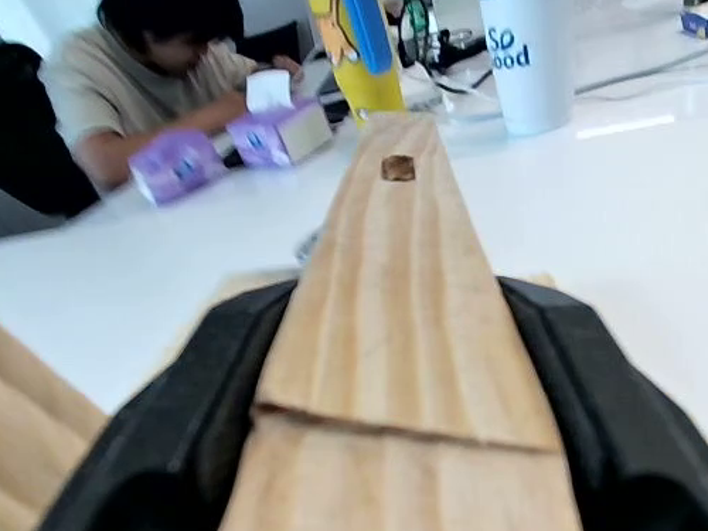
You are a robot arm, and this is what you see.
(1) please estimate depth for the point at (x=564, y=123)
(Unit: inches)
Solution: 16.8 inches
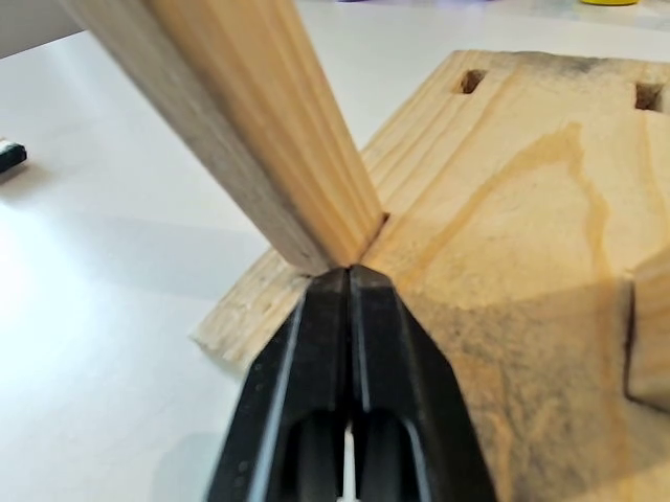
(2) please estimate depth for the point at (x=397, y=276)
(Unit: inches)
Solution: 4.1 inches
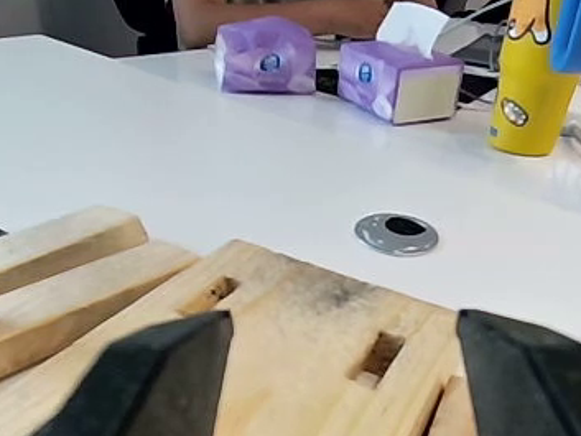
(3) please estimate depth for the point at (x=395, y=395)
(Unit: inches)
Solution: 7.0 inches
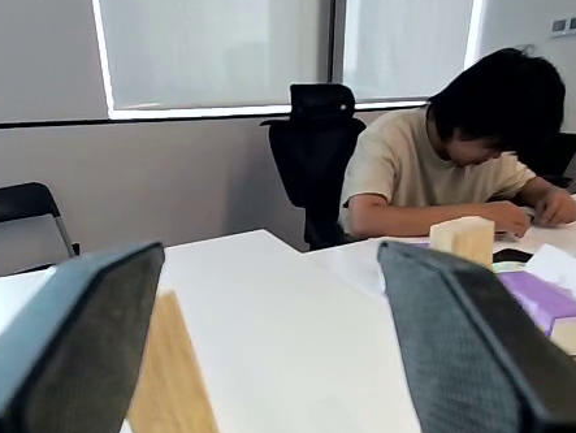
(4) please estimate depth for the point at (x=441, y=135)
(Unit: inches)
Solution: 35.0 inches
